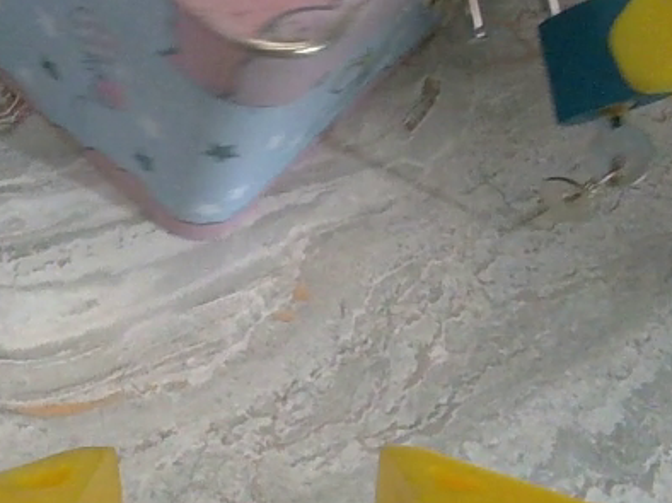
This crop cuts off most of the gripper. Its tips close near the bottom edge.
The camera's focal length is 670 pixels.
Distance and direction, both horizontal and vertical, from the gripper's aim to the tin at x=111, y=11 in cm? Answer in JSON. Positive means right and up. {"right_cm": -2.4, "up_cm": 5.6}
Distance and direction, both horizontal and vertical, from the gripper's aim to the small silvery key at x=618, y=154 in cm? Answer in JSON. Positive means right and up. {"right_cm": 11.8, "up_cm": 0.3}
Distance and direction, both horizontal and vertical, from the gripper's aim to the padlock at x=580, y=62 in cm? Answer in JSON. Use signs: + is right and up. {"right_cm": 7.3, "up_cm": 4.3}
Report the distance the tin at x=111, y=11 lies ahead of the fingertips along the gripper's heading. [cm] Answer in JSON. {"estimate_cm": 5.2}
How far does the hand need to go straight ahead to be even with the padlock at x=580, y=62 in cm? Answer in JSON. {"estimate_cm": 8.0}
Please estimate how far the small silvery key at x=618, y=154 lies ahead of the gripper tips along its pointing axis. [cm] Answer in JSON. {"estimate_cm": 13.5}
